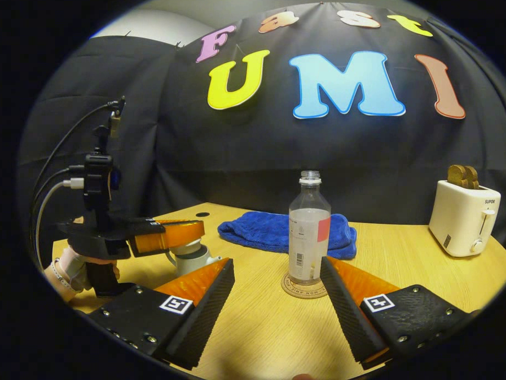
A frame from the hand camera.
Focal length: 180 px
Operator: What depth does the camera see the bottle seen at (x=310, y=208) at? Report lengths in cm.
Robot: about 22.6 cm
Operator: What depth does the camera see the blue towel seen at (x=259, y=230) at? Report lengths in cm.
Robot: about 43.2 cm
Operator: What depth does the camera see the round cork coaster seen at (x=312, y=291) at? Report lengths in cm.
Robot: about 22.8 cm
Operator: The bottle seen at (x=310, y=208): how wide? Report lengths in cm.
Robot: about 5.5 cm
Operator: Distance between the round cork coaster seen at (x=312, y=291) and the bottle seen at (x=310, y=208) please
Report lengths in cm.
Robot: about 15.5 cm
